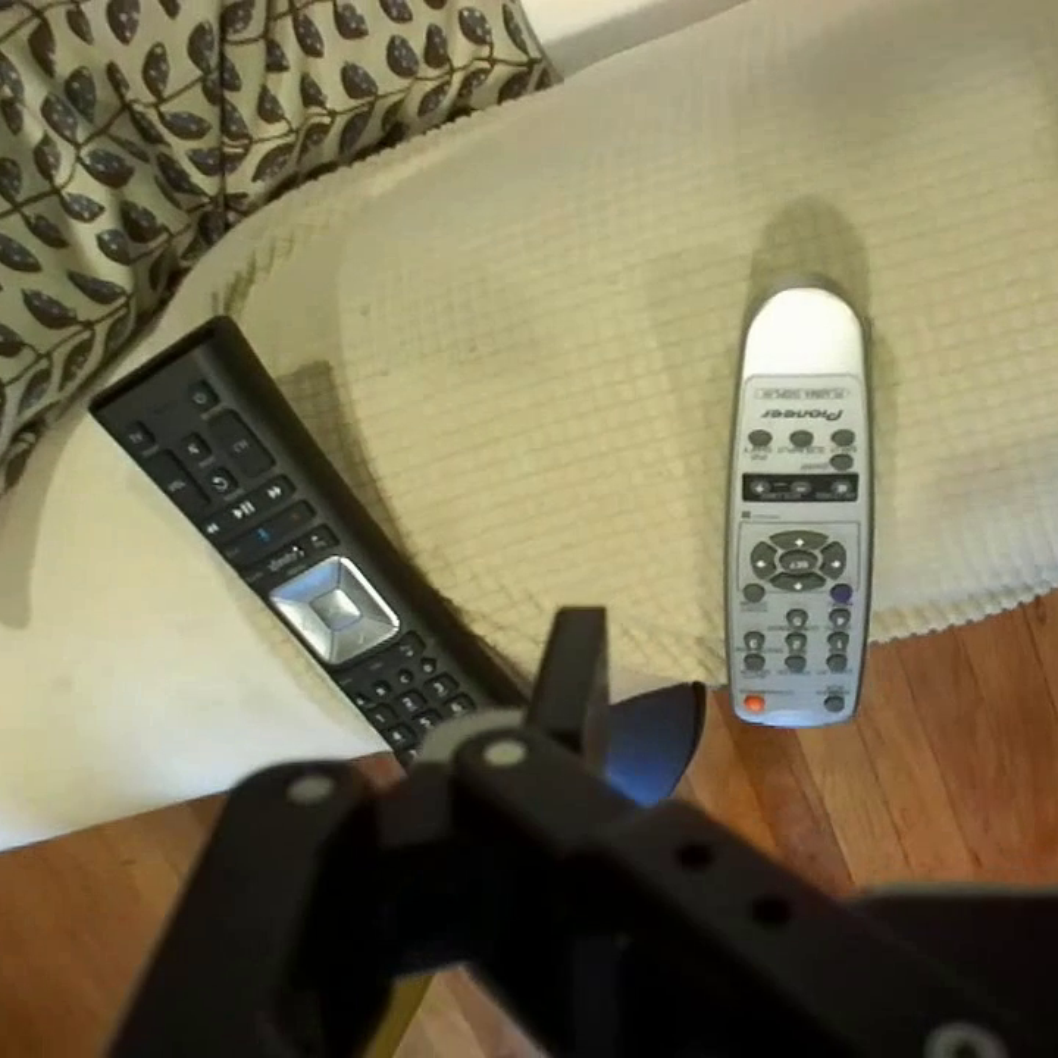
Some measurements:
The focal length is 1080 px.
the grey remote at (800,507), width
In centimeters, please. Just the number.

4.4

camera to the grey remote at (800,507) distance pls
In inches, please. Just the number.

13.0

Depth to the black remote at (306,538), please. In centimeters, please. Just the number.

33.8

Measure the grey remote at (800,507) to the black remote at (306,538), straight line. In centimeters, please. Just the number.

15.5

